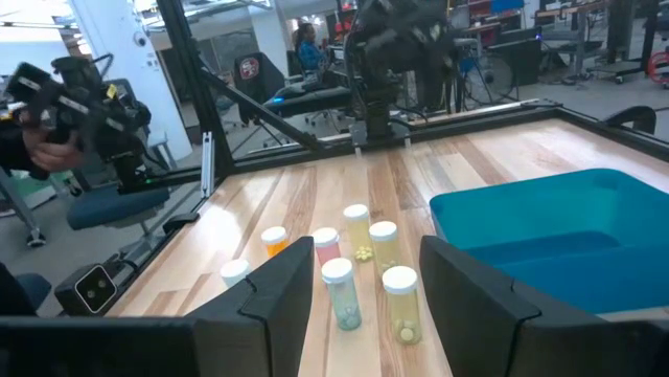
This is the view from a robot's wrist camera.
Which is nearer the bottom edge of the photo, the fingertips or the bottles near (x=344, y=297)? the bottles near (x=344, y=297)
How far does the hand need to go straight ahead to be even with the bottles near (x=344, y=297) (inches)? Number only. 5.6
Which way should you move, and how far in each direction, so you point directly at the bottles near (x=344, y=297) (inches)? 0.1 to the left / 5.1 down
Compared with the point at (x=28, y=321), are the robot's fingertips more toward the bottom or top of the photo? top
